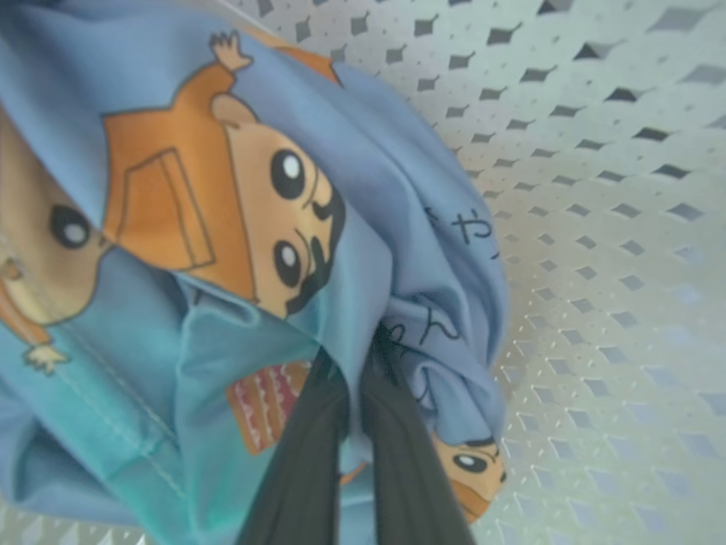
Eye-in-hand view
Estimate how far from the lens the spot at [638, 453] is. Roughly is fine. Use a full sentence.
The image puts the spot at [638, 453] at a depth of 109 millimetres.
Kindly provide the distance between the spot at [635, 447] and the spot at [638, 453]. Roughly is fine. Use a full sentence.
Measured in 3D, the distance from the spot at [635, 447] to the spot at [638, 453] is 2 millimetres.
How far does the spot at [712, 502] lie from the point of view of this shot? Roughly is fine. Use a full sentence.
The distance between the lens and the spot at [712, 502] is 92 millimetres.
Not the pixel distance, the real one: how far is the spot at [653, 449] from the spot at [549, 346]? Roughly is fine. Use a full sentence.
Measured point to point, the spot at [653, 449] and the spot at [549, 346] are 43 millimetres apart.
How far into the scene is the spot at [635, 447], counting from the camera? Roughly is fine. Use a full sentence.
Seen from the camera, the spot at [635, 447] lies at a depth of 109 millimetres.
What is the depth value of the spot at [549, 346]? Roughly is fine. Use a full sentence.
The spot at [549, 346] lies at roughly 136 millimetres from the camera.
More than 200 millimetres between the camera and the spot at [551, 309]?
No.
